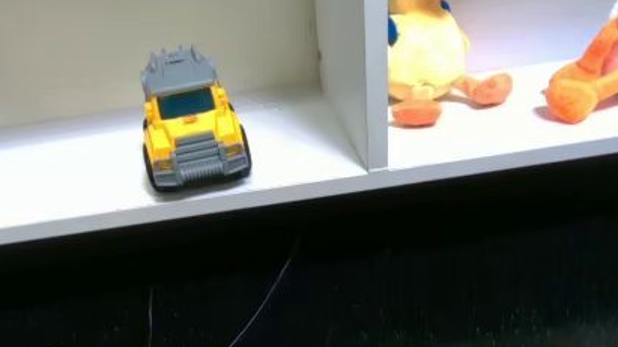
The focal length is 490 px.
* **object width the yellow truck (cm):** 5.5
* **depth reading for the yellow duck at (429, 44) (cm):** 33.9
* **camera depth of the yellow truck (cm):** 28.4
